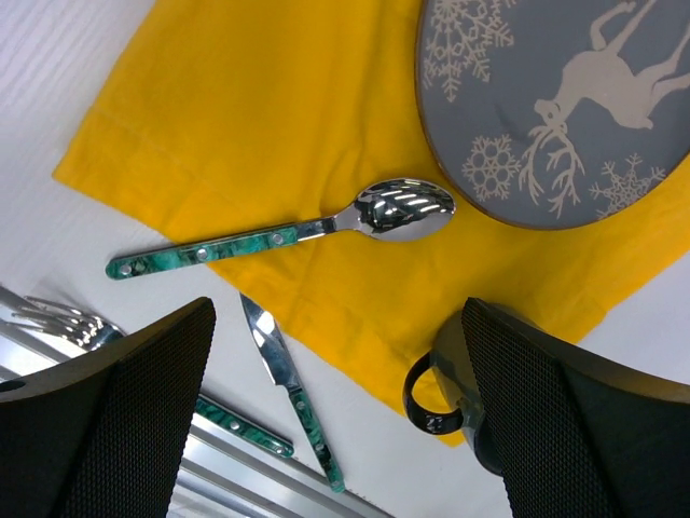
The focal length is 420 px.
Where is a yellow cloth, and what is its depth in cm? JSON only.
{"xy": [243, 116], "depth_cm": 23.3}
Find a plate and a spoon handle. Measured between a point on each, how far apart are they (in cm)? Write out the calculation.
Plate: pixel (554, 103), depth ≈ 26.3 cm
Spoon handle: pixel (199, 253), depth ≈ 25.4 cm
Offset across the image ≈ 23.8 cm
Depth offset = 26.3 − 25.4 = 0.9 cm
Distance = √(offset across the image² + depth offset²) = √(23.8² + 0.9²) = 23.8 cm
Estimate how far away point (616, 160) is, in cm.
28.2
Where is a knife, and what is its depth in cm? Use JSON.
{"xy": [264, 329], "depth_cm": 29.1}
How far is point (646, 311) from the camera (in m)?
0.354
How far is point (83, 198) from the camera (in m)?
0.238
